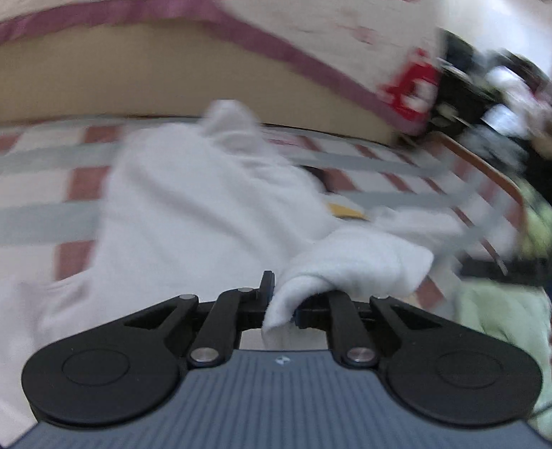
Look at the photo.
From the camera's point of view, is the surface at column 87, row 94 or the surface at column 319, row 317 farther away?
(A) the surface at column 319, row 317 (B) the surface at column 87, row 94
B
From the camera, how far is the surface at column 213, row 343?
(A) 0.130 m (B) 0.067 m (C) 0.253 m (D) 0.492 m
B
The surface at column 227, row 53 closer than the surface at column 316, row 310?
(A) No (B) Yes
A
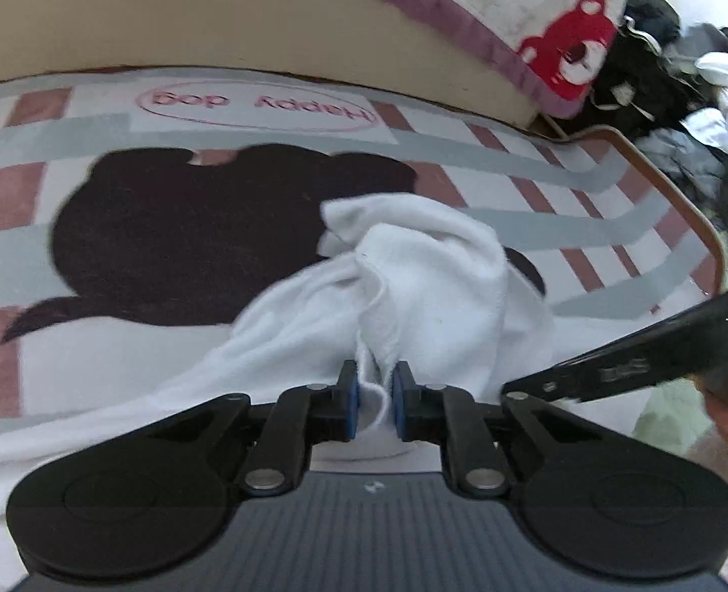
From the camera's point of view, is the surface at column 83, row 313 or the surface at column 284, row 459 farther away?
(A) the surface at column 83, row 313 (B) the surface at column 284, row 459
A
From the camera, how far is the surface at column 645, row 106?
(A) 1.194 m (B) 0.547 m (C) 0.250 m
B
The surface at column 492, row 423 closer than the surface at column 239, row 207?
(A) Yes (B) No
A
